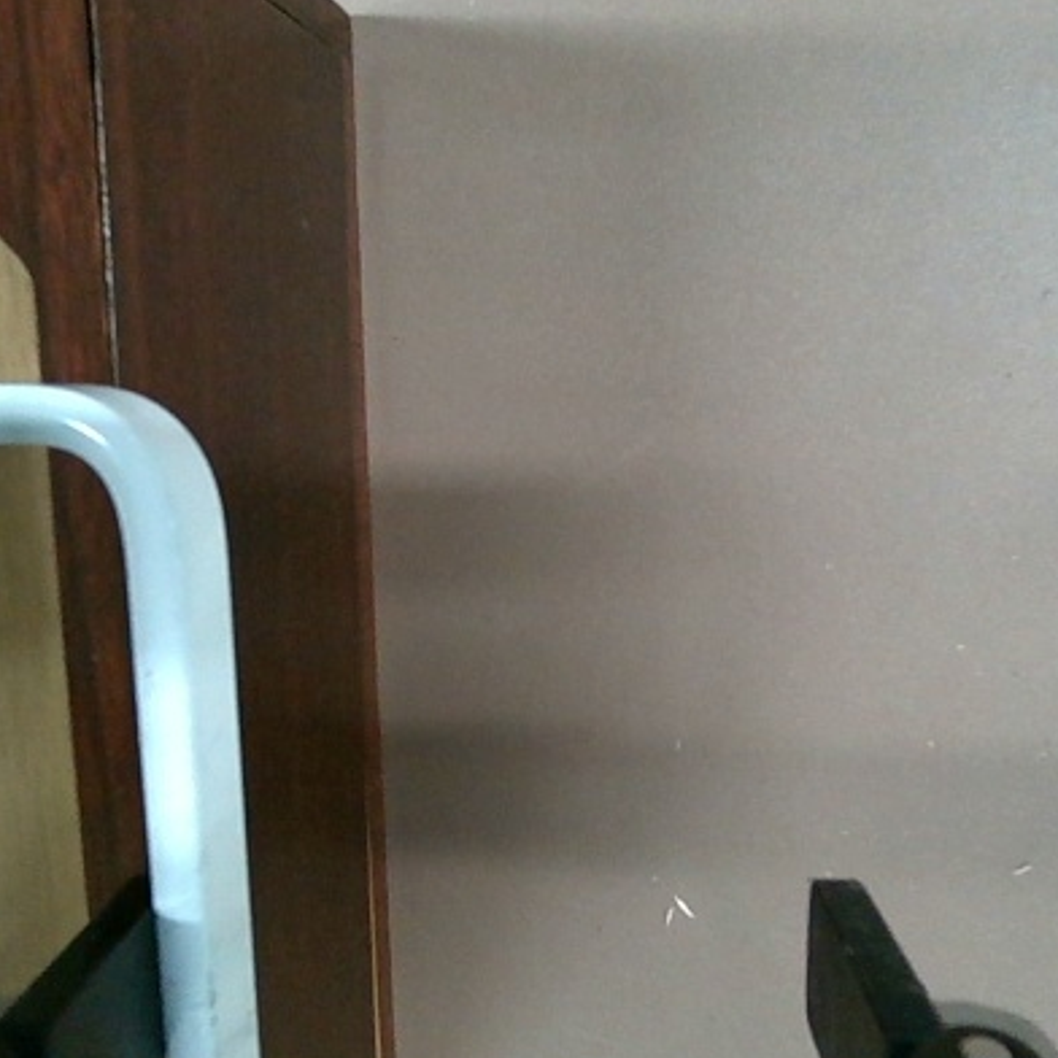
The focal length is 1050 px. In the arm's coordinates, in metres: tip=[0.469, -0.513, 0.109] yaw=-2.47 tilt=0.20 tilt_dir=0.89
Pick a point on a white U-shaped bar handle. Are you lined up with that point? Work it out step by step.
White U-shaped bar handle: at (155, 470)
Where the gripper would land: (615, 714)
Error right in the picture ≈ -0.031 m
Error up in the picture ≈ 0.077 m
Picture right, in the arm's axes = (cos(yaw), sin(yaw)) = (cos(-2.47), sin(-2.47)) = (-0.783, -0.622)
Picture up, in the arm's axes = (-sin(yaw), cos(yaw)) = (0.622, -0.783)
Move = error right × picture right + error up × picture up = -0.031 × (-0.783, -0.622) + 0.077 × (0.622, -0.783) = (0.072, -0.041) m
Target = tip + move = (0.469, -0.513) + (0.072, -0.041) = (0.541, -0.554) m
Length of the move = √(0.072² + (-0.041)²) = 0.083 m
Lined up (within 0.02 m)? 0.083 ≥ 0.02, so no
